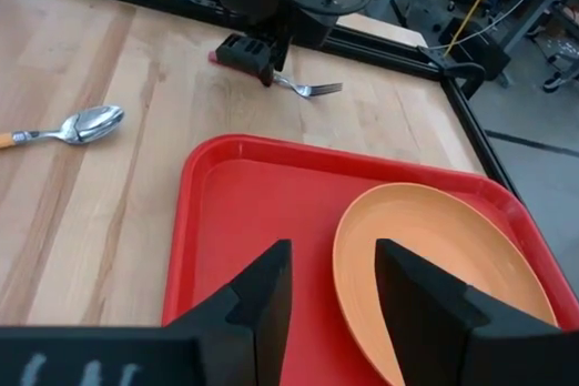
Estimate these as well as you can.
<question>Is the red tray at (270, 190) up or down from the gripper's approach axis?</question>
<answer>down</answer>
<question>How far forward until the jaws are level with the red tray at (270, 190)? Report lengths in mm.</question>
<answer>266 millimeters</answer>
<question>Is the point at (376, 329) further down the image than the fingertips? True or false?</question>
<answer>true</answer>
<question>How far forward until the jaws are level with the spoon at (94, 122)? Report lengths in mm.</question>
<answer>253 millimeters</answer>
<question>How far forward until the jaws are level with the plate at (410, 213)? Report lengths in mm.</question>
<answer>277 millimeters</answer>
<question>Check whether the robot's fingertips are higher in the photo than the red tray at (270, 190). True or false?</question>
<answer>false</answer>
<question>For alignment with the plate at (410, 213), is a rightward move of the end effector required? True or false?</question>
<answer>true</answer>
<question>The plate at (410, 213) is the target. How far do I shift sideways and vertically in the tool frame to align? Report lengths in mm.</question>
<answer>right by 117 millimeters, down by 110 millimeters</answer>
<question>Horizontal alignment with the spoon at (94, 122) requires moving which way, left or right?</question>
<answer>left</answer>
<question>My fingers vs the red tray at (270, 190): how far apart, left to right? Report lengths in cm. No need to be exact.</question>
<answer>left by 4 centimeters</answer>
